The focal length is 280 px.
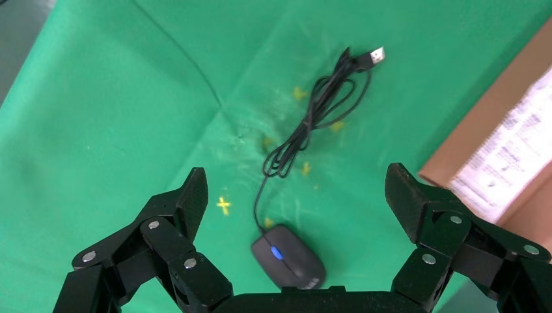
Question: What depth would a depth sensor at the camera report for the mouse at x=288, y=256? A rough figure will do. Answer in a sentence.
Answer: From the viewpoint of this photo, the mouse at x=288, y=256 is 0.35 m away.

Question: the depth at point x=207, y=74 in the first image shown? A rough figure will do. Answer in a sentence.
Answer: The distance from the camera to point x=207, y=74 in the first image shown is 0.28 m.

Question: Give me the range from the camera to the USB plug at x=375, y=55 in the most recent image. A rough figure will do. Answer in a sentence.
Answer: From where the picture was taken, the USB plug at x=375, y=55 in the most recent image is about 0.30 m away.

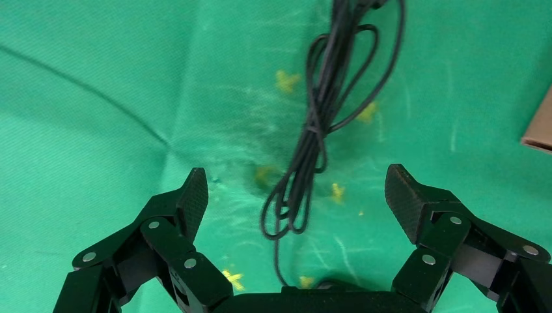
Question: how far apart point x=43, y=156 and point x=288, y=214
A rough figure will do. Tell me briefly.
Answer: The distance separating point x=43, y=156 and point x=288, y=214 is roughly 0.15 m.

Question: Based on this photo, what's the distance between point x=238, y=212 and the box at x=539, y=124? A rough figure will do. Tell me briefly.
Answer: Point x=238, y=212 and the box at x=539, y=124 are 0.22 m apart.

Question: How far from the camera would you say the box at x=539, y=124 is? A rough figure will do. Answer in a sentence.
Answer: In this image, the depth of the box at x=539, y=124 is roughly 0.20 m.

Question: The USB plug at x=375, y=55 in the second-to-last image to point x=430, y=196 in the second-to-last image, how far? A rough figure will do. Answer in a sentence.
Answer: The actual distance between the USB plug at x=375, y=55 in the second-to-last image and point x=430, y=196 in the second-to-last image is close to 0.22 m.

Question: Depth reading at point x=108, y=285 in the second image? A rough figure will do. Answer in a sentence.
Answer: The camera is separated from point x=108, y=285 in the second image by 0.08 m.

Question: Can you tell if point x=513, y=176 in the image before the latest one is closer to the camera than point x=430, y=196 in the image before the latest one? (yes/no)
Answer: no

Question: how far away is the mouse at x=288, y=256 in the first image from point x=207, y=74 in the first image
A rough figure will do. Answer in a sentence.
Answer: distance from point x=207, y=74 in the first image to the mouse at x=288, y=256 in the first image is roughly 0.23 m

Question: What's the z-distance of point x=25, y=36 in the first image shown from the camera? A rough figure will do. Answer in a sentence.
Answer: The camera sees point x=25, y=36 in the first image shown at a depth of 0.25 m.

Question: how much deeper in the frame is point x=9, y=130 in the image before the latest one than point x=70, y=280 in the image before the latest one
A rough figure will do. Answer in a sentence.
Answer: Along the optical axis, point x=9, y=130 in the image before the latest one is offset behind point x=70, y=280 in the image before the latest one by 0.19 m.

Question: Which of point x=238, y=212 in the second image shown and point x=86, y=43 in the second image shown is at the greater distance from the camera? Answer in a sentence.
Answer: Of point x=238, y=212 in the second image shown and point x=86, y=43 in the second image shown, the more distant from the viewpoint is point x=238, y=212 in the second image shown.

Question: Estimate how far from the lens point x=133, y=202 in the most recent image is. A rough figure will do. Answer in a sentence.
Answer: The distance from the camera to point x=133, y=202 in the most recent image is 0.19 m.

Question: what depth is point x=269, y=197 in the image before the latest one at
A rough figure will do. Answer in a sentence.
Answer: Looking through the camera, point x=269, y=197 in the image before the latest one is about 0.34 m away.

